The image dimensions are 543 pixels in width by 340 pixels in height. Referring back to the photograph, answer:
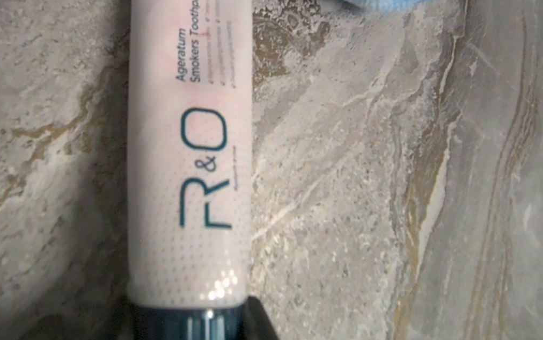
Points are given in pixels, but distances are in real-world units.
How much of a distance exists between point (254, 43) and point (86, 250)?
9.2 centimetres

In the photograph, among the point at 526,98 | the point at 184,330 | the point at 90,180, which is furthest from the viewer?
the point at 526,98

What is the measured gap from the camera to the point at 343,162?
0.153 m

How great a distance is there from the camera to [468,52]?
20.5cm

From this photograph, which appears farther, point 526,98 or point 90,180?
point 526,98

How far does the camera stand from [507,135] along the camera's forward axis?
0.682 feet

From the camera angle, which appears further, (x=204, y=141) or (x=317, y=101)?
(x=317, y=101)

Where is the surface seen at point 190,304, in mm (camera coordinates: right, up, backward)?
(-19, -27, -81)

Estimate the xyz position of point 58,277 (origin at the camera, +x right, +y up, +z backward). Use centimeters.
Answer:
(-6.0, -2.9, -9.6)

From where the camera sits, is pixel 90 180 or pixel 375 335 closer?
pixel 90 180

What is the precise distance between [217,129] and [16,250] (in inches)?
2.54

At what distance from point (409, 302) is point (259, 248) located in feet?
0.217

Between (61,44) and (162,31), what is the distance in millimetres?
36

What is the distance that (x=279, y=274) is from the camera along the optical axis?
13.2 cm

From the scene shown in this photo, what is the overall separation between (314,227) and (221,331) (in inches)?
2.54

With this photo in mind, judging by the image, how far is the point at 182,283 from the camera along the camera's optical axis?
0.082m

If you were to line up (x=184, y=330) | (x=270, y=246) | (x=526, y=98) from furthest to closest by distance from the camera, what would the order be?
(x=526, y=98) → (x=270, y=246) → (x=184, y=330)

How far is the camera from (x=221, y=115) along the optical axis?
0.097 m

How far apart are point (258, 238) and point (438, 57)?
0.129 meters

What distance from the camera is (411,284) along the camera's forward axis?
0.161 metres

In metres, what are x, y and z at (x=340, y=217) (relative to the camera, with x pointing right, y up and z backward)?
(0.024, -0.016, -0.148)

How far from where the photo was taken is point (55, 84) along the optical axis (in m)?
0.100

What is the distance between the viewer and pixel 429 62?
0.189 m
